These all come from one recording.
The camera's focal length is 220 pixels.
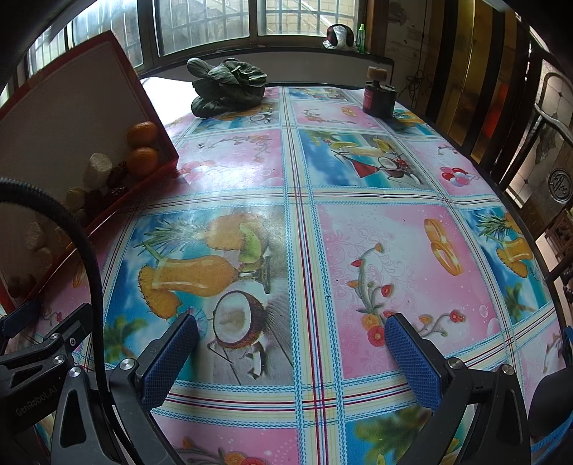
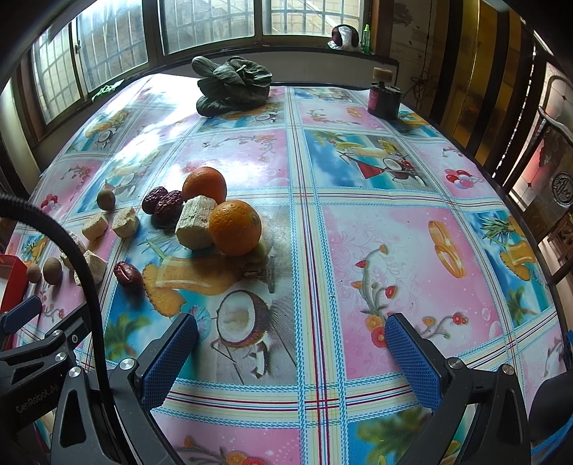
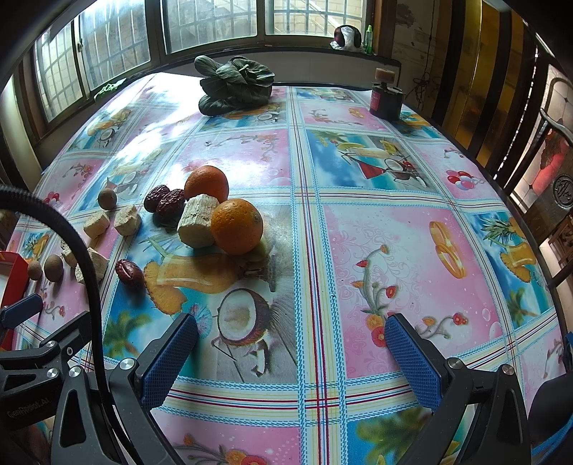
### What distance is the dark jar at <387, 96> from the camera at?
27.1 centimeters

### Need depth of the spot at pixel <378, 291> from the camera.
12.4 centimeters

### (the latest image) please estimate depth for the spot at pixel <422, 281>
12.6 centimeters

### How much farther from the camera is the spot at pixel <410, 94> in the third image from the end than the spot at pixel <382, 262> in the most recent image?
79.7 centimeters

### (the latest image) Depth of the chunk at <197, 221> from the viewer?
12.5 centimeters

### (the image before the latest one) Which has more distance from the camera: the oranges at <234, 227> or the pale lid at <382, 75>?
the pale lid

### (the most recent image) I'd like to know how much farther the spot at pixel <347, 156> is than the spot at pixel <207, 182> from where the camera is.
6.6 centimeters

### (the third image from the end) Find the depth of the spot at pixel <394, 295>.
12.2 centimeters

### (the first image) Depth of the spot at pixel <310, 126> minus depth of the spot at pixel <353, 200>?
8.8 centimeters

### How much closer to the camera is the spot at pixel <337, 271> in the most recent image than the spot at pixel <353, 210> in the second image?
3.1 centimeters

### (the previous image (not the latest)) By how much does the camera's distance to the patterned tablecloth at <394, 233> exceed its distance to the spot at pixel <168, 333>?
6.3 centimeters

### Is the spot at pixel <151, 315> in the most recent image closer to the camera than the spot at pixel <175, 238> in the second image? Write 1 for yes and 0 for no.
1

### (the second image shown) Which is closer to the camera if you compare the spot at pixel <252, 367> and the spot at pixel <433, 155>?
the spot at pixel <252, 367>

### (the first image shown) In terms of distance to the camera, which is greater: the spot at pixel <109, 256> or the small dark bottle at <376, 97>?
the small dark bottle at <376, 97>

